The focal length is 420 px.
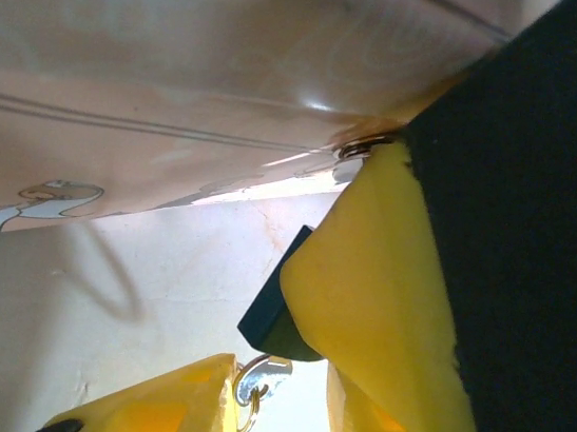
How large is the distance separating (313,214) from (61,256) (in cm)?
8.2

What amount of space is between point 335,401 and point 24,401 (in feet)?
0.199

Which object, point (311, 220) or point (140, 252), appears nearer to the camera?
point (140, 252)

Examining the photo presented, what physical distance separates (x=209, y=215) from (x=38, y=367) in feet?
0.178

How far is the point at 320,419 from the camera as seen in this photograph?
12.8 centimetres

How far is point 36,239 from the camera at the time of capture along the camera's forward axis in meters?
0.085

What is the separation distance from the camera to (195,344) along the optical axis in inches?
4.13

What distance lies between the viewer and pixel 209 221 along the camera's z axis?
0.378ft

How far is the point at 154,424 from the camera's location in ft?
0.235

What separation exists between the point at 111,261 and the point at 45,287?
15 millimetres

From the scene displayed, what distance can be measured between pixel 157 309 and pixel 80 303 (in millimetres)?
18

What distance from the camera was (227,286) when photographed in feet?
0.377

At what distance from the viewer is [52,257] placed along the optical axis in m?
0.086

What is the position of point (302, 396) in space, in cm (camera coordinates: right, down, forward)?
(0.4, 5.5, 12.5)

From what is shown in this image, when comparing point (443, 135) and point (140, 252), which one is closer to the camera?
point (443, 135)

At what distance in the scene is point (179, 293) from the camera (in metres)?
0.105

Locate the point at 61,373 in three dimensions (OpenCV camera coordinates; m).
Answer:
(-0.047, 0.032, 0.083)

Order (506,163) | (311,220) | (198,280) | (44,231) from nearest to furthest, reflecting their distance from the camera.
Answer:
(506,163)
(44,231)
(198,280)
(311,220)

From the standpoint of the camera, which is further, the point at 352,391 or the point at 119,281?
the point at 119,281

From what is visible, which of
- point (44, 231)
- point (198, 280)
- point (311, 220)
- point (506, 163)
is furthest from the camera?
point (311, 220)

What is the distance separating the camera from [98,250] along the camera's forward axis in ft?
0.306

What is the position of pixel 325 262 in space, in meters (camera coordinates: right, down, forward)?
(0.005, 0.006, 0.056)
